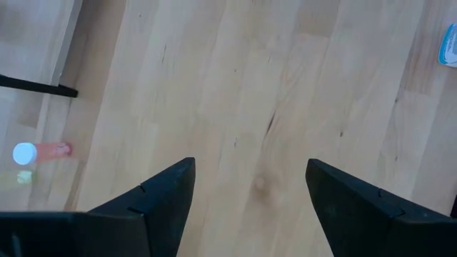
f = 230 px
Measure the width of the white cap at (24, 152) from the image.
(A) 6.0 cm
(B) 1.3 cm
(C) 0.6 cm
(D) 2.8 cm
D
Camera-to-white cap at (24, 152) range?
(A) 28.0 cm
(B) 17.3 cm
A
